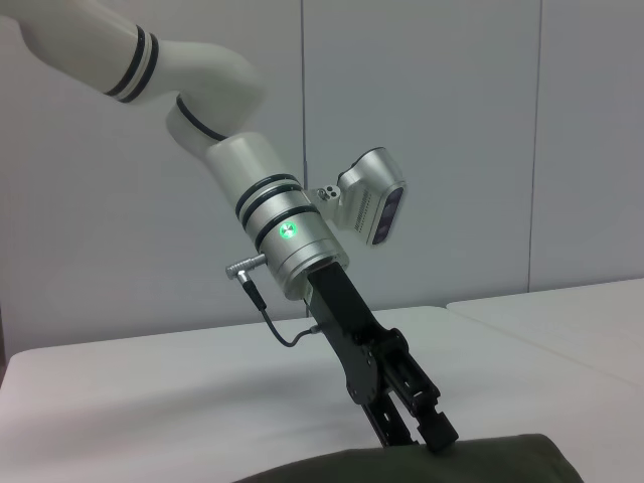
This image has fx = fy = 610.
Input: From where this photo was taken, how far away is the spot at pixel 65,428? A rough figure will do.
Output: Depth: 52 cm.
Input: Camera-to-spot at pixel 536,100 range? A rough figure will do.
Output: Approximately 97 cm.
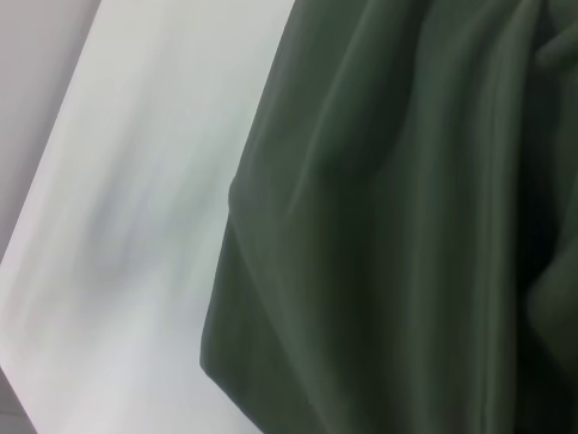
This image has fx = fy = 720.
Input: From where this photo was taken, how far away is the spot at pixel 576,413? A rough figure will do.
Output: Depth: 21 cm.
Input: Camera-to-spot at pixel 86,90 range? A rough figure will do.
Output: Approximately 70 cm.
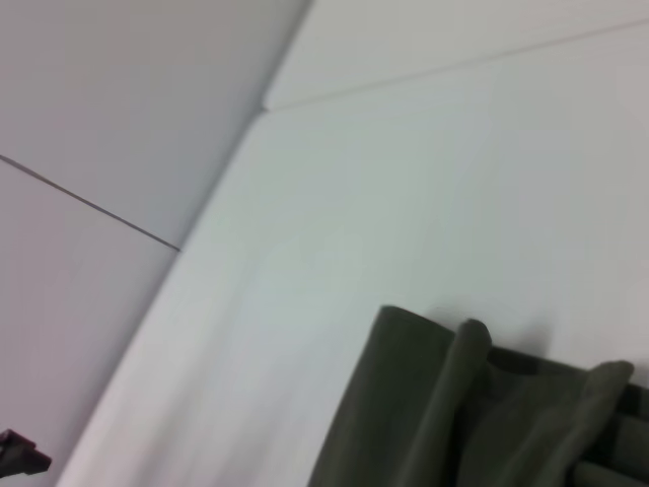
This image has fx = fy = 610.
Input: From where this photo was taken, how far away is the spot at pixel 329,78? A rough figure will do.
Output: Depth: 70 cm.
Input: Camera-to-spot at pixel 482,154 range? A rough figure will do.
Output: Approximately 44 cm.
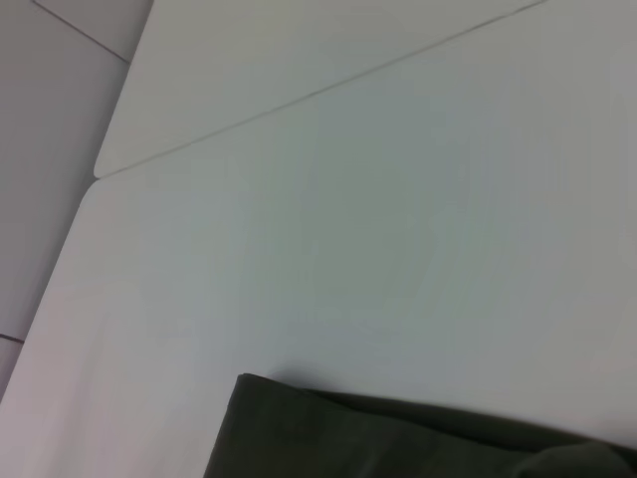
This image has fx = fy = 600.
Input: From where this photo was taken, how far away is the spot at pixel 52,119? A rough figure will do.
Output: Depth: 76 cm.
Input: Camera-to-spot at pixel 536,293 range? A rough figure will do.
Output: Approximately 26 cm.
